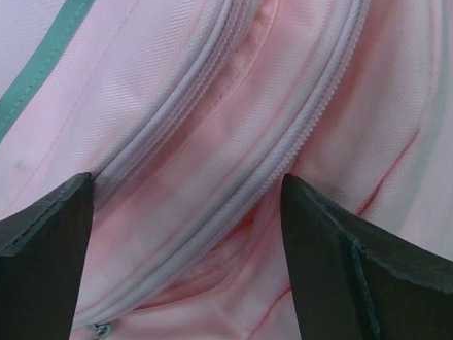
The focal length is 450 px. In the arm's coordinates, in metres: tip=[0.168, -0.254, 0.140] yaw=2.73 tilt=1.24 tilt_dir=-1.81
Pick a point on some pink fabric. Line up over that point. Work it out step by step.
Pink fabric: at (328, 74)
Spot straight below the gripper: (186, 183)
Offset right in the picture: about 0.051 m
Offset up in the picture: about 0.023 m
Picture right, in the arm's axes = (cos(yaw), sin(yaw)) = (cos(2.73), sin(2.73)) = (-0.916, 0.400)
Picture up, in the arm's axes = (-sin(yaw), cos(yaw)) = (-0.400, -0.916)
Move = offset right * picture right + offset up * picture up = 0.051 * (-0.916, 0.400) + 0.023 * (-0.400, -0.916) = (-0.056, -0.001) m
Goal = tip + move = (0.168, -0.254) + (-0.056, -0.001) = (0.112, -0.255) m
Length of the move = sqrt((-0.056)^2 + (-0.001)^2) = 0.056 m
Lined up to begin with (within 0.02 m)? 0.056 >= 0.02, so no
